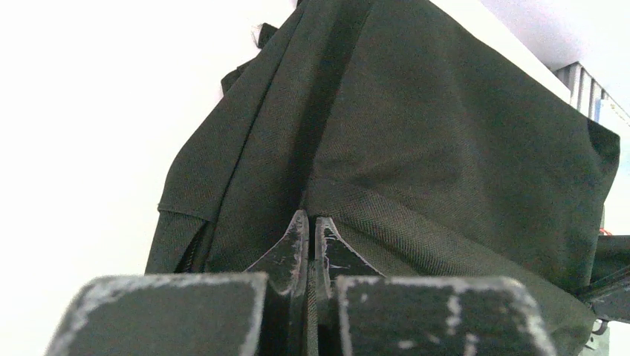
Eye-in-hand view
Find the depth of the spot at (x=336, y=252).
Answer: About 9.3 cm.
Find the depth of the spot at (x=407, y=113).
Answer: About 20.3 cm.
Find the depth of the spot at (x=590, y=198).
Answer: About 25.1 cm.
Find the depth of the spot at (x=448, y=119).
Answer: About 21.1 cm.
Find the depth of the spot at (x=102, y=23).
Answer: About 21.1 cm.
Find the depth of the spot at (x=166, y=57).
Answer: About 22.6 cm.
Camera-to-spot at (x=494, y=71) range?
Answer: Estimated at 24.8 cm.
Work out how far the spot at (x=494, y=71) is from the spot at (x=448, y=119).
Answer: 7.8 cm
